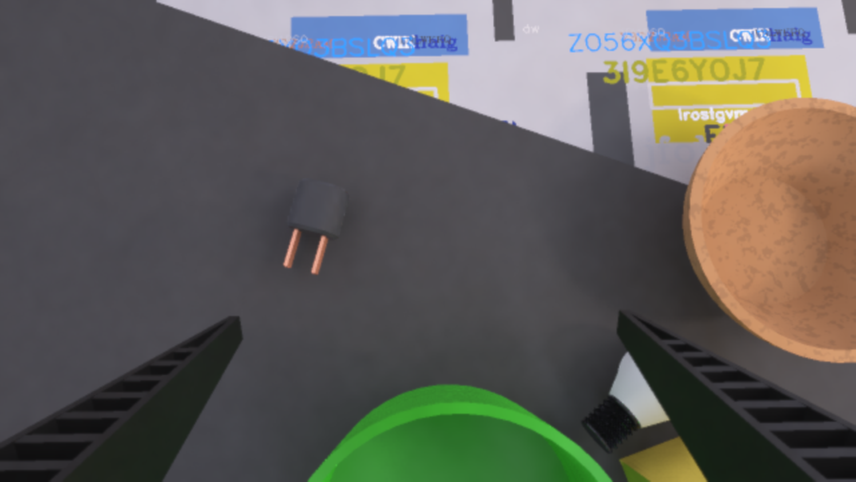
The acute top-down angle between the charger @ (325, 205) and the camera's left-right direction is 76 degrees.
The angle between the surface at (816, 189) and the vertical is 38 degrees.
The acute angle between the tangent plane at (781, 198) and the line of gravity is 90 degrees.
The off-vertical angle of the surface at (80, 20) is 90 degrees.
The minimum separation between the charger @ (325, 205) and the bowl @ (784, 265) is 14 centimetres.
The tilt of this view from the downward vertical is 10 degrees.
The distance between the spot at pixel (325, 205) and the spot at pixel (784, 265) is 21 centimetres.
